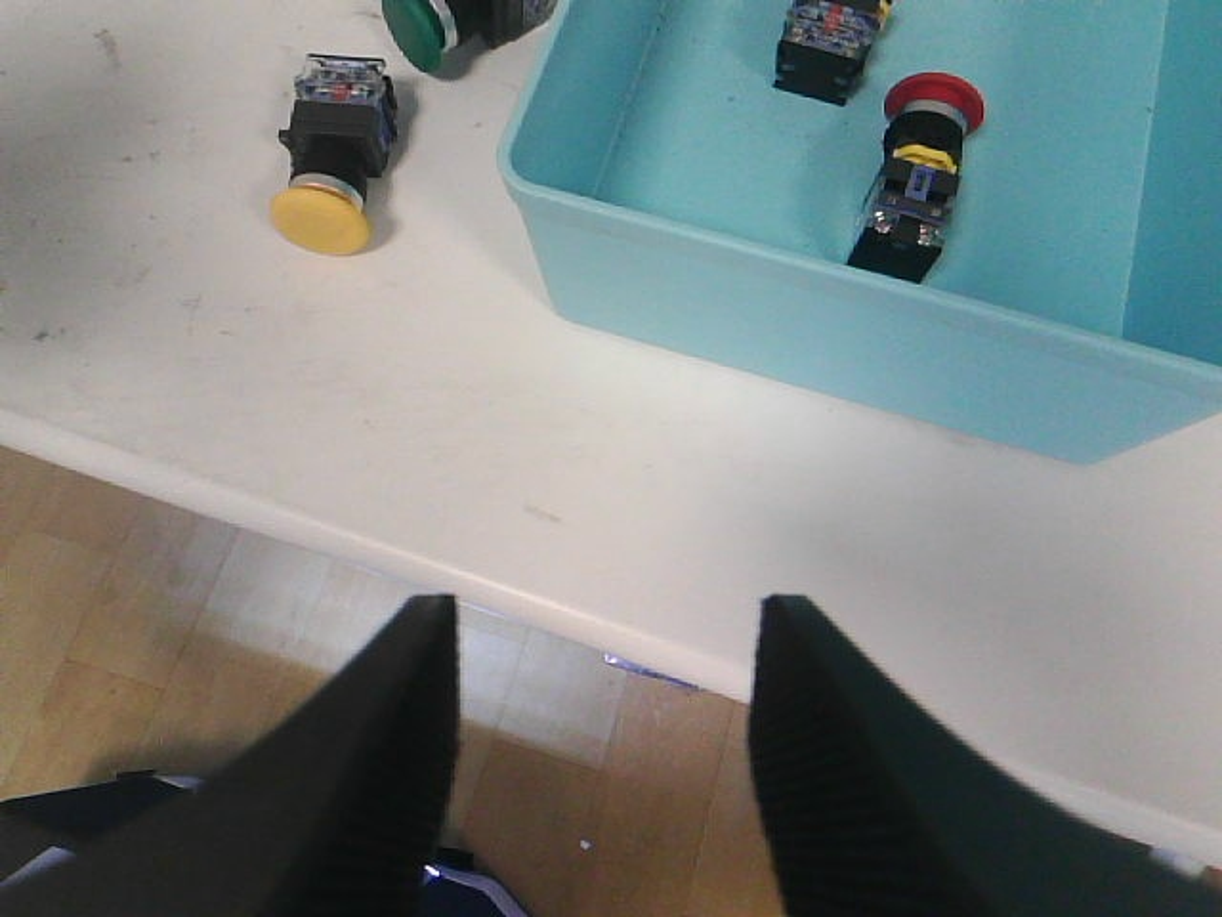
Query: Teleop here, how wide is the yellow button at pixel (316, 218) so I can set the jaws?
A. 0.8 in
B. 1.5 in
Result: B
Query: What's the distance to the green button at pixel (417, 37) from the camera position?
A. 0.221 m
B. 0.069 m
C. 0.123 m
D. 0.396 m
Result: D
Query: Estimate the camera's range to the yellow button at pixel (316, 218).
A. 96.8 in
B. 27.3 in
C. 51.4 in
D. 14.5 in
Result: D
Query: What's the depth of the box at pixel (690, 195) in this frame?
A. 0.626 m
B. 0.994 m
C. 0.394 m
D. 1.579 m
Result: C
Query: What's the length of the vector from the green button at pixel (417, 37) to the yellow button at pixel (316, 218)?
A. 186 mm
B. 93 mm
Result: B
